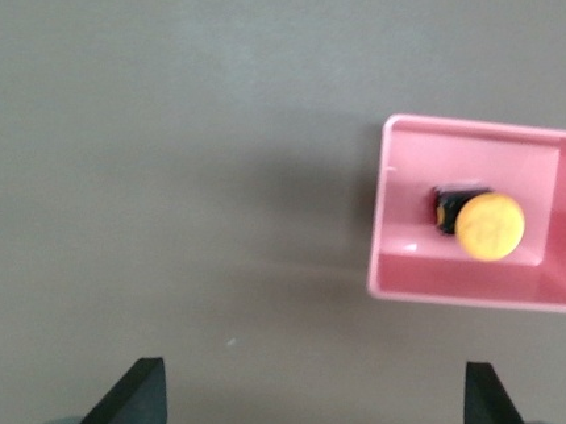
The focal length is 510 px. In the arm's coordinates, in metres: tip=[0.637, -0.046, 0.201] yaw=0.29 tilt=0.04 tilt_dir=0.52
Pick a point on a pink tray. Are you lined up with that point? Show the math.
Pink tray: at (495, 132)
Where the gripper would land: (324, 240)
Gap right in the picture ~ 0.111 m
Gap up in the picture ~ 0.077 m
Picture right, in the arm's axes = (cos(yaw), sin(yaw)) = (cos(0.29), sin(0.29)) = (0.958, 0.286)
Picture up, in the arm's axes = (-sin(yaw), cos(yaw)) = (-0.286, 0.958)
Move = gap right * picture right + gap up * picture up = 0.111 * (0.958, 0.286) + 0.077 * (-0.286, 0.958) = (0.084, 0.106) m
New position = tip + move = (0.637, -0.046) + (0.084, 0.106) = (0.721, 0.060) m
Length of the move = sqrt(0.084**2 + 0.106**2) = 0.135 m
Lined up (within 0.02 m)? 0.135 >= 0.02, so no
